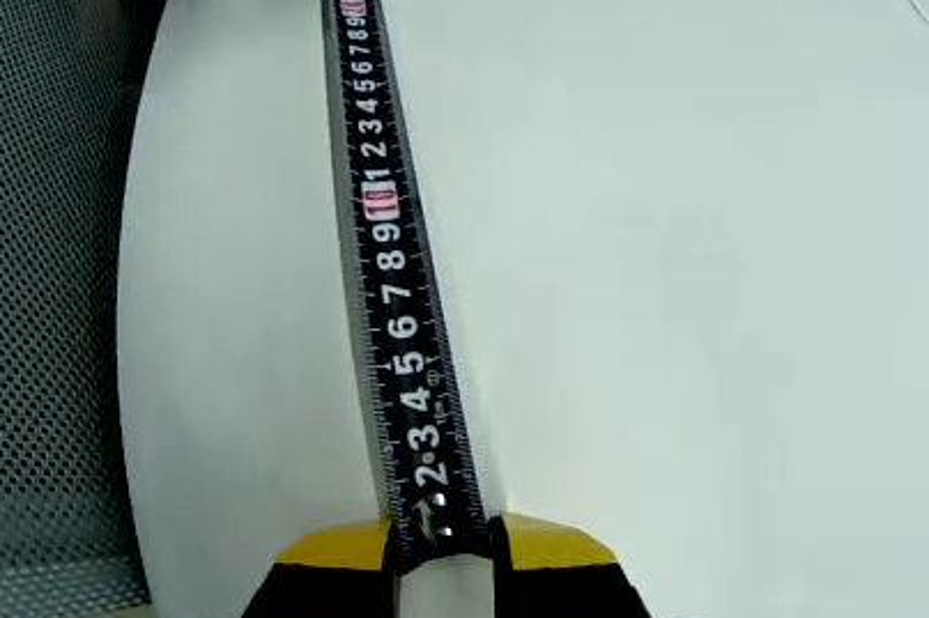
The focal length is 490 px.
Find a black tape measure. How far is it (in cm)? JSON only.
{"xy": [410, 391], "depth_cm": 12.9}
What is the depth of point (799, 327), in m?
0.14
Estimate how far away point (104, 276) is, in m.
0.16
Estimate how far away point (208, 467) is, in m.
0.13
